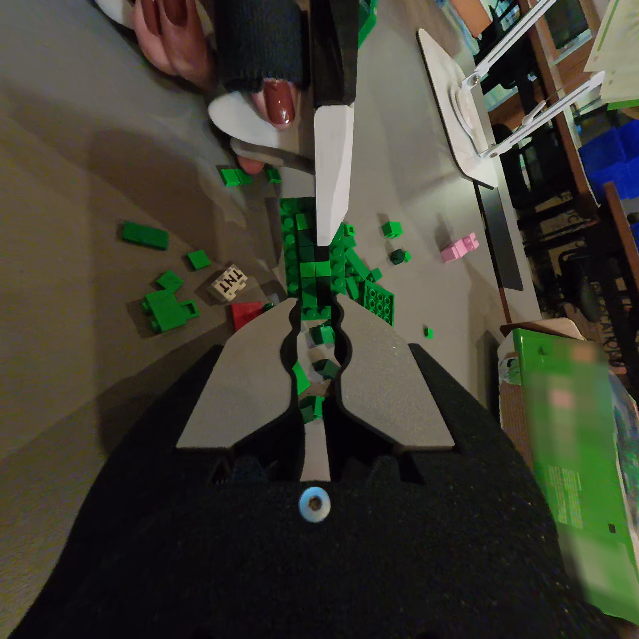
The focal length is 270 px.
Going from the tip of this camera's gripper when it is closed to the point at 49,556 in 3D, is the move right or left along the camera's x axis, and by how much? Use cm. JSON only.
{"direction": "left", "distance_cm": 8.2}

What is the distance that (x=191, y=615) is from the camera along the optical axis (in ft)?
0.125

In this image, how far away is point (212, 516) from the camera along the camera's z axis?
0.048m

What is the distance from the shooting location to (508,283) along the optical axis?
0.402 metres

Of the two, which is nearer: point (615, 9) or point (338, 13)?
point (338, 13)

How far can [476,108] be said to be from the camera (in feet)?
1.608

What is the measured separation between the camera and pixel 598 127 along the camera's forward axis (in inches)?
67.46

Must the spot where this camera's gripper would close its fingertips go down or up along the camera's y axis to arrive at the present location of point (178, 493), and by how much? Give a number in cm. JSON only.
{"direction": "down", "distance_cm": 4.5}

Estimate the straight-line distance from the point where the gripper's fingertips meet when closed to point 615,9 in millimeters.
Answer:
388

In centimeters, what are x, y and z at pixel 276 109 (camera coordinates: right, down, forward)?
(-1.7, -8.2, 10.4)

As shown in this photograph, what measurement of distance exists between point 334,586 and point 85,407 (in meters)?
0.101

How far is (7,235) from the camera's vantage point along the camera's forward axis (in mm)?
91

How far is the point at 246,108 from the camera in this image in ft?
0.368

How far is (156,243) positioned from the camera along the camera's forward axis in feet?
0.380

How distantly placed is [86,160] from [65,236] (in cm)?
3.4

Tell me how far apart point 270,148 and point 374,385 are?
12.7 cm

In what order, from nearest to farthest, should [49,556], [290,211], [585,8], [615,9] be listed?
[49,556], [290,211], [615,9], [585,8]

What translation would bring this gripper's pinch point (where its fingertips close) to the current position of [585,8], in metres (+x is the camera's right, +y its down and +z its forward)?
(0.296, -0.335, 0.153)

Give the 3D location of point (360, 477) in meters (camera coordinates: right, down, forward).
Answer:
(0.024, 0.091, 0.154)

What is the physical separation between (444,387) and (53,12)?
0.213 metres

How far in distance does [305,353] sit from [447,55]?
58.3 centimetres

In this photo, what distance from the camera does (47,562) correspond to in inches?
3.22

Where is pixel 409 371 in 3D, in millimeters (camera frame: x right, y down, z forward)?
(28, 16, 84)

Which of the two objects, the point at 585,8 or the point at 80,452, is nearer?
the point at 80,452

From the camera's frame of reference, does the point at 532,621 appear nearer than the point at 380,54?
Yes

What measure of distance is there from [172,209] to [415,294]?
19.6 cm

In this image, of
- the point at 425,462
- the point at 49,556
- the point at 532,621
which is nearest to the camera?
the point at 532,621
